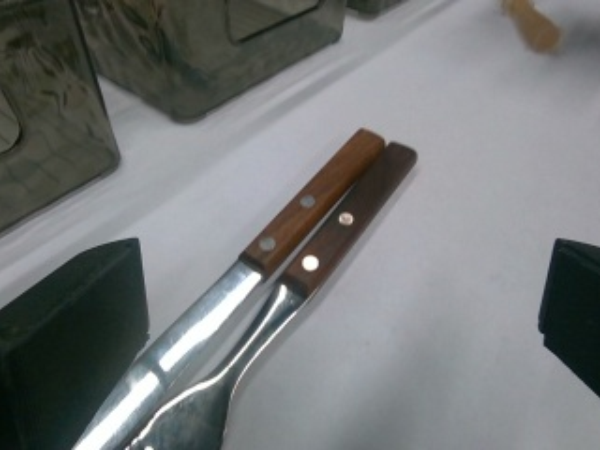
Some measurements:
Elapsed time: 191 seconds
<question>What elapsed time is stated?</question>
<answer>The stated elapsed time is 191 seconds.</answer>
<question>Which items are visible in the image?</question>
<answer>The image shows two metal utensils with brown handles, translucent grey containers, a blurry tan object and two dark gripper fingers.</answer>
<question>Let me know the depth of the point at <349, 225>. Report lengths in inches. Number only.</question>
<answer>6.3</answer>
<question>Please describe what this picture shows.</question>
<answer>Two metal utensils with riveted brown handles lie side by side on a white surface, with translucent grey containers behind them and dark gripper fingers at the left and right edges.</answer>
